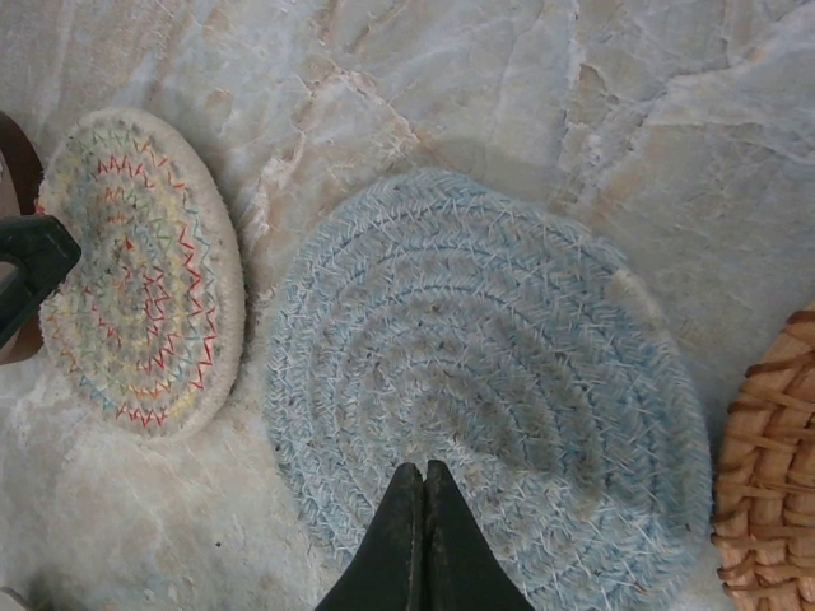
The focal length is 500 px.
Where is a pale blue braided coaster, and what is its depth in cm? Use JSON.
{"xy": [456, 325], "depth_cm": 10.3}
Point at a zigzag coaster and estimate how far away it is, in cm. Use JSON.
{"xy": [143, 325], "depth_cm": 15.7}
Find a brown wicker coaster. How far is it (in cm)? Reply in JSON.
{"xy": [765, 484], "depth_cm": 8.0}
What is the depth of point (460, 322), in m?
0.102
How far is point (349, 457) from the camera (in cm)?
12.3
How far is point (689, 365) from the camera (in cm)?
8.8
